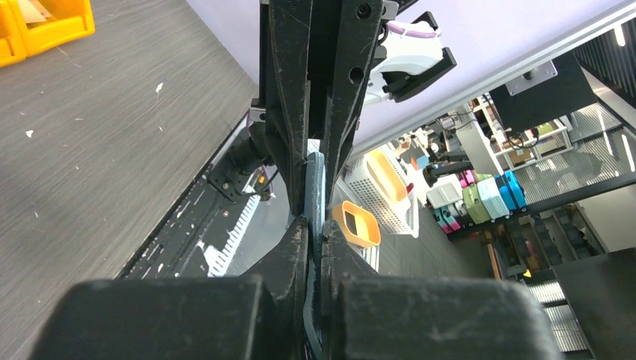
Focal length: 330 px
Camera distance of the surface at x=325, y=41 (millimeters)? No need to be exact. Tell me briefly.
Roughly 181 mm.
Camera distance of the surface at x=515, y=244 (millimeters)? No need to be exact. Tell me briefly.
Roughly 4399 mm.
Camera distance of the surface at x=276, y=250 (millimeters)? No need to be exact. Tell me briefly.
Roughly 100 mm.
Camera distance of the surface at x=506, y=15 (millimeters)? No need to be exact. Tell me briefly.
Roughly 686 mm.
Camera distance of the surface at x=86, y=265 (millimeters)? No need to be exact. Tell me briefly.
Roughly 390 mm.
